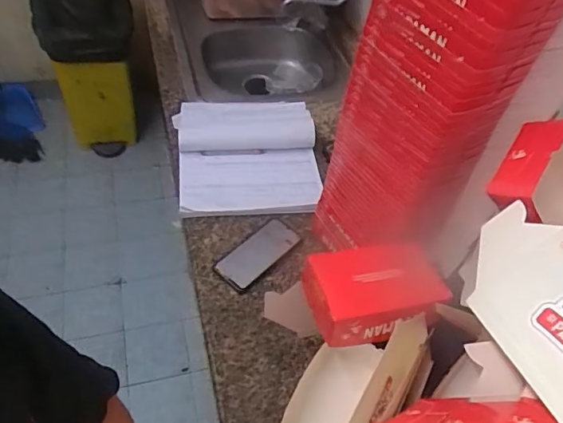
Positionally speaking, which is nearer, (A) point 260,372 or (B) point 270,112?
(A) point 260,372

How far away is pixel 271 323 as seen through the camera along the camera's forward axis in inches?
32.38

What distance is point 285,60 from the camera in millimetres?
1608

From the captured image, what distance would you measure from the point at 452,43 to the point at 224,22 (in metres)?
1.153

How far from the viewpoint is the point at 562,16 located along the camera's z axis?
53.1 centimetres

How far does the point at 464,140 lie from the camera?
0.626 metres

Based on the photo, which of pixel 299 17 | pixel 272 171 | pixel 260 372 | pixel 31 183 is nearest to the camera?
pixel 260 372

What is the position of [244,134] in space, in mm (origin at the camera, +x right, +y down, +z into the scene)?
(-85, -176, 1116)

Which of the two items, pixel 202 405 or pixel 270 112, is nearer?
pixel 270 112

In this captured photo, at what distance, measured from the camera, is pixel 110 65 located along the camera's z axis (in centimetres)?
199.5

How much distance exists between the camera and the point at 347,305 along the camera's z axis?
2.132ft

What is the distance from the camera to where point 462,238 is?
0.769 meters

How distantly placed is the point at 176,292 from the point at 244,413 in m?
1.157

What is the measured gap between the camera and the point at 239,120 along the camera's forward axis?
113.5cm

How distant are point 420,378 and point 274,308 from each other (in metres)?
0.238

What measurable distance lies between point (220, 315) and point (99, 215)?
1476 mm

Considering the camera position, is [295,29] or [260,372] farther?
[295,29]

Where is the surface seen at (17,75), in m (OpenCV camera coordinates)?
(-1.349, -0.694, 2.487)

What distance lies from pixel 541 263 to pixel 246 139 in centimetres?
74.2

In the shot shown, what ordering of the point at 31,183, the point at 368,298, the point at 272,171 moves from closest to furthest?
the point at 368,298, the point at 272,171, the point at 31,183

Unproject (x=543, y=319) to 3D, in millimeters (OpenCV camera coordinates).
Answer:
(246, 102, 458)

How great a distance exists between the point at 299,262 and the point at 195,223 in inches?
8.64

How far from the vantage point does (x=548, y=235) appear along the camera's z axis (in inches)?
19.41
